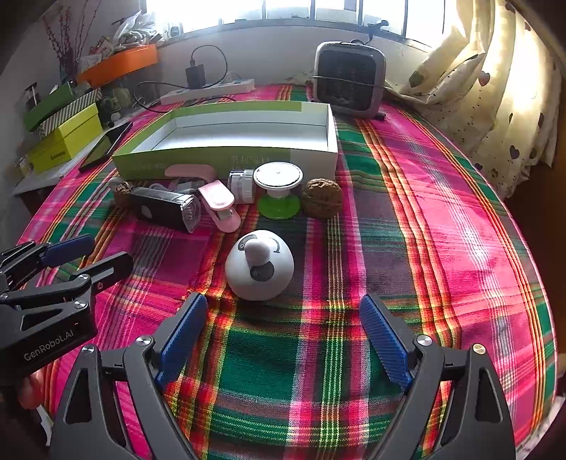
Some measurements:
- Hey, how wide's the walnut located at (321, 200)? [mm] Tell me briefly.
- To fit around the walnut located at (321, 200), the fingers should spread 29 millimeters.
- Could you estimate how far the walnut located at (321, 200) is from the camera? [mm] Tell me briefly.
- The walnut located at (321, 200) is at a depth of 145 millimeters.
